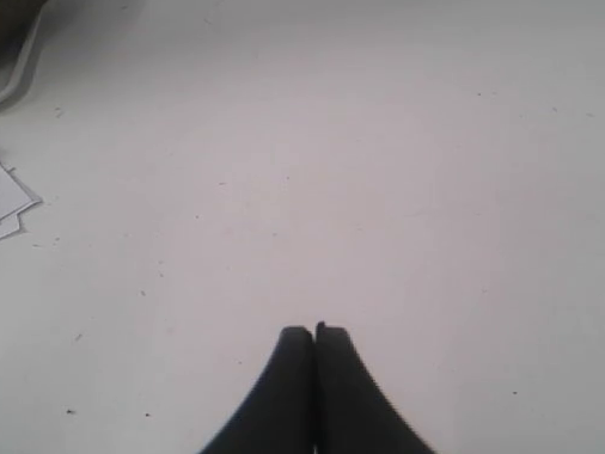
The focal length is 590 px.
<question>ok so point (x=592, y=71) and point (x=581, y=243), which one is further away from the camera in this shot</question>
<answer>Point (x=592, y=71).</answer>
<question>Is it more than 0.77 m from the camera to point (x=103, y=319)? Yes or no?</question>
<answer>No.</answer>
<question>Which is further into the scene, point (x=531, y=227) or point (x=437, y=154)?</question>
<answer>Point (x=437, y=154).</answer>
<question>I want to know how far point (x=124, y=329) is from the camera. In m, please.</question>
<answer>~0.30 m.</answer>
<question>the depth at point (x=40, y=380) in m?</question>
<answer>~0.29 m.</answer>
